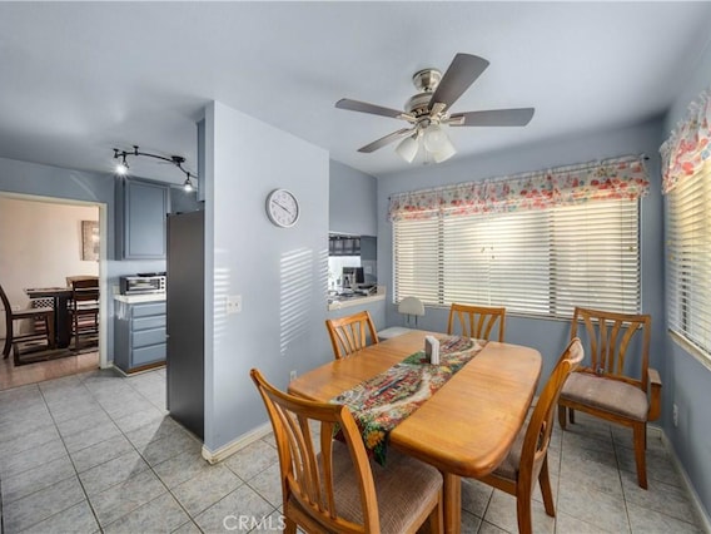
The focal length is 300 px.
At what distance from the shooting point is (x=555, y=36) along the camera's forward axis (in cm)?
144

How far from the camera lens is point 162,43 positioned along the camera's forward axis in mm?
1531

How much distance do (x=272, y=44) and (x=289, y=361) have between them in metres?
2.28

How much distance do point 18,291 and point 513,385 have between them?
7614 mm

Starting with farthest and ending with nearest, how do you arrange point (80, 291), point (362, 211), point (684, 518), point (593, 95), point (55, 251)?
1. point (55, 251)
2. point (80, 291)
3. point (362, 211)
4. point (593, 95)
5. point (684, 518)

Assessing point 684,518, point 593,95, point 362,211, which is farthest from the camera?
point 362,211

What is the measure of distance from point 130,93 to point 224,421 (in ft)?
7.59

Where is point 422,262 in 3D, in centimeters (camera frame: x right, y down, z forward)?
(83, -5, 364)

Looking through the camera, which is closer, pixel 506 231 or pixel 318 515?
pixel 318 515

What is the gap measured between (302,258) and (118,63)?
1724 mm

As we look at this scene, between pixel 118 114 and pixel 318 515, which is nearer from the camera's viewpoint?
pixel 318 515

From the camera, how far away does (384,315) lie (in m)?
3.93

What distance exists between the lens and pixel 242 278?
2.26m

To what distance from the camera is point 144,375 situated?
3690mm

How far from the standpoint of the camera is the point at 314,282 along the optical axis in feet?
9.54

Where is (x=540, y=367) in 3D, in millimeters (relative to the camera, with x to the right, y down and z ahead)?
(1056, 574, 1680)

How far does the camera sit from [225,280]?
7.06ft

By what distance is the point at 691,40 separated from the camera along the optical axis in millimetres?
1459

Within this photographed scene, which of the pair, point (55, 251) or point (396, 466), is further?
point (55, 251)

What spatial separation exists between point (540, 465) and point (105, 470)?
2.63 metres

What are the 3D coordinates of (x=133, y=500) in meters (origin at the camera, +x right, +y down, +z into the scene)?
(-1.28, 1.35, 1.76)

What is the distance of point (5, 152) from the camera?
3.08 meters

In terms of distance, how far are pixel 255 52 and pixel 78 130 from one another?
208 centimetres
